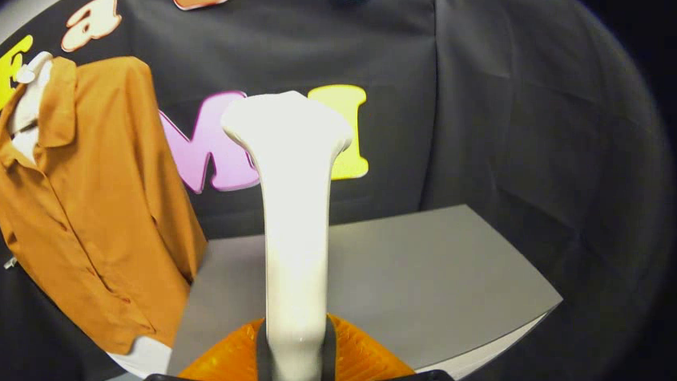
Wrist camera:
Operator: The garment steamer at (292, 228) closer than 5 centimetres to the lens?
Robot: no
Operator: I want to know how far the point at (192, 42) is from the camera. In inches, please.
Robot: 20.1 inches
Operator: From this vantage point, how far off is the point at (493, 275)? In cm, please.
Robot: 33.9 centimetres
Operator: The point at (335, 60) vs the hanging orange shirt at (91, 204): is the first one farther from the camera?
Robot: yes
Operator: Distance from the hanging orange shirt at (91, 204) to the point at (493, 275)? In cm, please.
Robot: 59.7 centimetres
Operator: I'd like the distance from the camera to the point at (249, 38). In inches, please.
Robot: 21.9 inches
